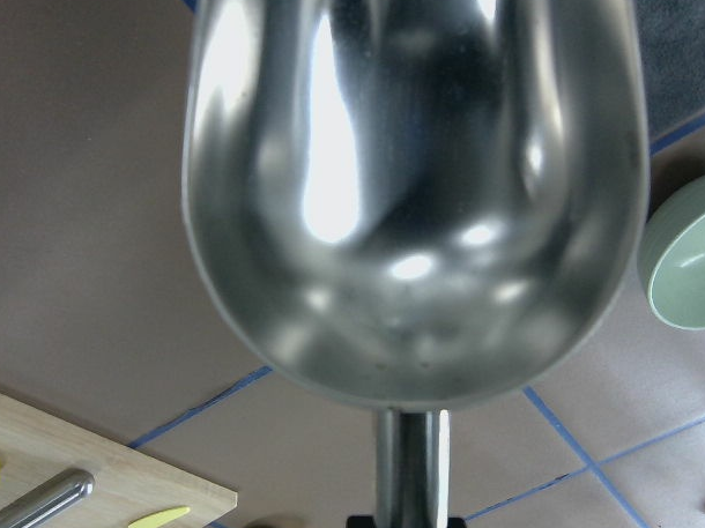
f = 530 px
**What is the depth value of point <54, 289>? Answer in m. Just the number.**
0.389

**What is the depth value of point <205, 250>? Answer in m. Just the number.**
0.117

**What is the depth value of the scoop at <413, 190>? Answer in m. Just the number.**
0.115

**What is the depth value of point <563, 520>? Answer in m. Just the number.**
0.739

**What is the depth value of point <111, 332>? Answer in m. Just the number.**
0.422

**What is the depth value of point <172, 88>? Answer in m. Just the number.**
0.307

